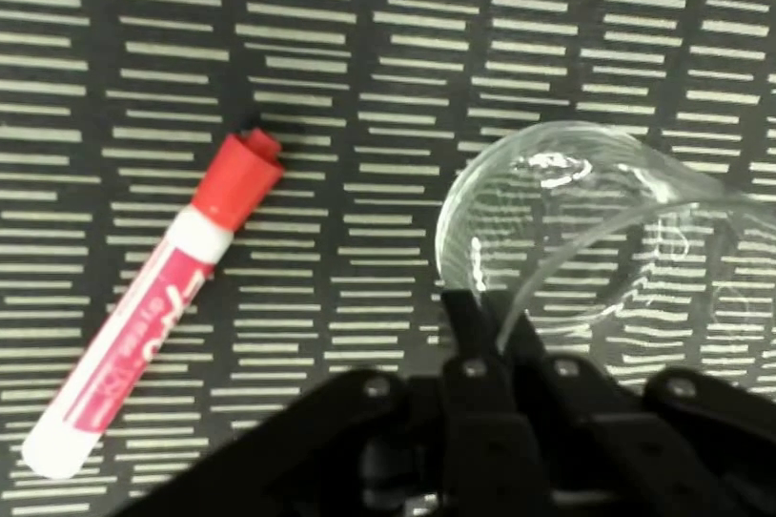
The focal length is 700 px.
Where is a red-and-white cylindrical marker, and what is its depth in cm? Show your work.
Position in the image: (244, 171)
Edge pixels: (36, 473), (268, 135)
Apparent span = √((268 − 36)² + (473 − 135)²) = 410 px
Actual span ≈ 12.1 cm
Distance = focal length × actual span / apparent span = 700 × 12.1 / 410 = 20.7 cm
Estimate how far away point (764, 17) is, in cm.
22.3
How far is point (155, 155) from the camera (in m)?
0.20
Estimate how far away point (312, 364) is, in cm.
23.5
